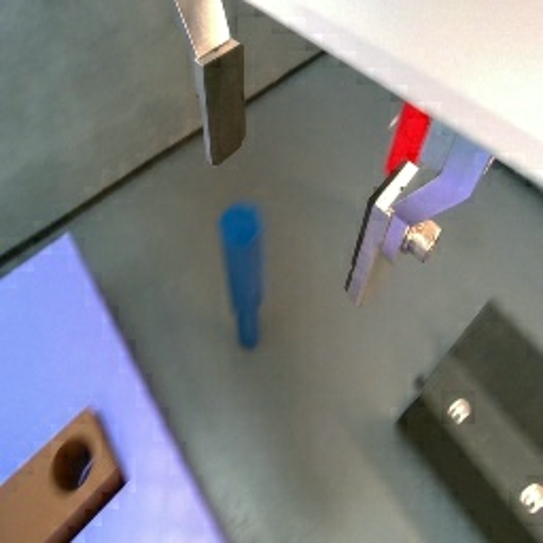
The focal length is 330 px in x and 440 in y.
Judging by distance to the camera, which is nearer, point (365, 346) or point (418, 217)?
point (418, 217)

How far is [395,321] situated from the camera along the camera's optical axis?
0.257 metres

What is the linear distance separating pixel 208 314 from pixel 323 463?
0.115 metres

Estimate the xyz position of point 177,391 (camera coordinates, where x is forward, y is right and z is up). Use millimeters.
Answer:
(233, -62, -62)

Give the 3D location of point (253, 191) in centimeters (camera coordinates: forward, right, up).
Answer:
(31.4, -1.1, 5.8)

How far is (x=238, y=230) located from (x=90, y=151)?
200 millimetres

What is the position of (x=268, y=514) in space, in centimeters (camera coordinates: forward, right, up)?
(20.2, 0.2, -11.0)

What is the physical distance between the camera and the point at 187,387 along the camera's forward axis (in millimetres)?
235

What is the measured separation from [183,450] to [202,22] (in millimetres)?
186

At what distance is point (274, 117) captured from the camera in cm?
36.1

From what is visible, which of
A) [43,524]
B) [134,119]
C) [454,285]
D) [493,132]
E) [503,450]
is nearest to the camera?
[493,132]

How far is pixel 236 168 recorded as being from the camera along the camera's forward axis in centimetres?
32.8

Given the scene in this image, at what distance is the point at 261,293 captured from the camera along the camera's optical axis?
20.4 centimetres

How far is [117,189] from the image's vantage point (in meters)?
0.314

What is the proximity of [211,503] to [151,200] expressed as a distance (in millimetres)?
203

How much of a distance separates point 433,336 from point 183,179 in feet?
0.795

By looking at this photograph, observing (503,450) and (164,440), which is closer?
(164,440)

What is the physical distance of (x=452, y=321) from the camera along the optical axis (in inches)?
10.14

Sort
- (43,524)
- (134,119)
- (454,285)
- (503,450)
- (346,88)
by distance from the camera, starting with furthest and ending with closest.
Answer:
(346,88) > (134,119) > (454,285) > (503,450) > (43,524)

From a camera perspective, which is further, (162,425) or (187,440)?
(187,440)

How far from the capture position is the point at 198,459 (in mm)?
215

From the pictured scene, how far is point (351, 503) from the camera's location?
0.669 feet

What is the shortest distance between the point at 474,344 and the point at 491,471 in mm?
78
